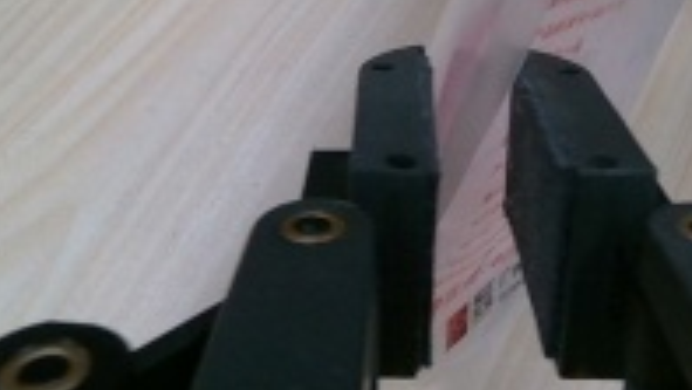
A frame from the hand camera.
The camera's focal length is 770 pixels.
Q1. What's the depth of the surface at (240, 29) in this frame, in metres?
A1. 0.266

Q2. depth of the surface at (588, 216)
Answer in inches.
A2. 3.1

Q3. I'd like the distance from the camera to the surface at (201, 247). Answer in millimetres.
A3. 230

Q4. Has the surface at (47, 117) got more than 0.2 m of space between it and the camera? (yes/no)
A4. Yes.

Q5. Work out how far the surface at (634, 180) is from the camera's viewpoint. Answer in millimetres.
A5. 78

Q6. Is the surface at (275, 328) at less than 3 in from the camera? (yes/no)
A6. Yes.

